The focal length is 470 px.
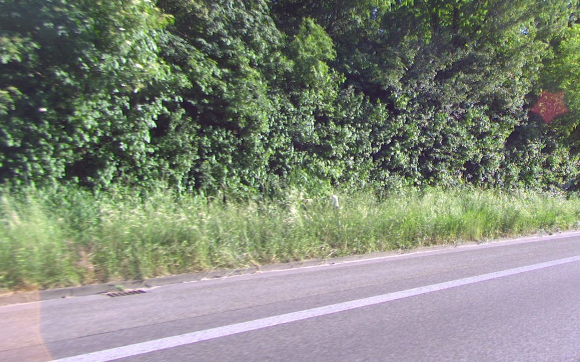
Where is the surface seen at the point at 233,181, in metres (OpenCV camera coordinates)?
(-1.46, 0.00, 12.68)

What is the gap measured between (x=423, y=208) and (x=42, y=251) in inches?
327

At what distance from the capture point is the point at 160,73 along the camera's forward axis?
1139 cm

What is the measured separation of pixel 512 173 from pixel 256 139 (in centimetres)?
1263

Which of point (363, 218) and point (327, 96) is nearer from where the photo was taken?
point (363, 218)

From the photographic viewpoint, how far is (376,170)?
51.7 ft

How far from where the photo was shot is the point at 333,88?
14.9 m

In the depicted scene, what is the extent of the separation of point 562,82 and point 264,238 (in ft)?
64.0

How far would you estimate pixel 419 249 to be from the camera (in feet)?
36.2

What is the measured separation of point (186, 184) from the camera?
12.5 meters

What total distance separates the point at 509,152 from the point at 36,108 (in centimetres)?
1788

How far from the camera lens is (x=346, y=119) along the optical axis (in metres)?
15.2

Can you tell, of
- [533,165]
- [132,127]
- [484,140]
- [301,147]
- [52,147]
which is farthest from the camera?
[533,165]

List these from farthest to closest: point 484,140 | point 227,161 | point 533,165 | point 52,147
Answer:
1. point 533,165
2. point 484,140
3. point 227,161
4. point 52,147

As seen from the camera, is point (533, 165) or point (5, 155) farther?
point (533, 165)

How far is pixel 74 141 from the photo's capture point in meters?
10.6

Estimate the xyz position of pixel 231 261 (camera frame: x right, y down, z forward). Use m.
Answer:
(-1.02, 1.38, 8.49)

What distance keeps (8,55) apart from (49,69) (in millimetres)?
707

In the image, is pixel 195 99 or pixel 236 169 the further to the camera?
pixel 236 169

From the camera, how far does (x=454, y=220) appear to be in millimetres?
11972

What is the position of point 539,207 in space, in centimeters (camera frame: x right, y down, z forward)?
(924, 96, 1632)

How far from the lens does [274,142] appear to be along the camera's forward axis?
1331 centimetres

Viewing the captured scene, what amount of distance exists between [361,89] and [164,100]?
657 cm
